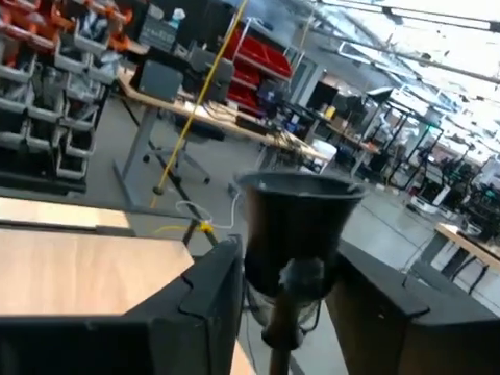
Would the gripper fingertips be able to reach the black candle stick holder seen at <297, 213> by moving at most 15 millimetres in a straight line? Format: JSON
Answer: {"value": false}
Should the cup seen at <296, 280> go down or up in the frame in order to reach the black candle stick holder seen at <297, 213>? Format: JSON
Answer: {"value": "up"}
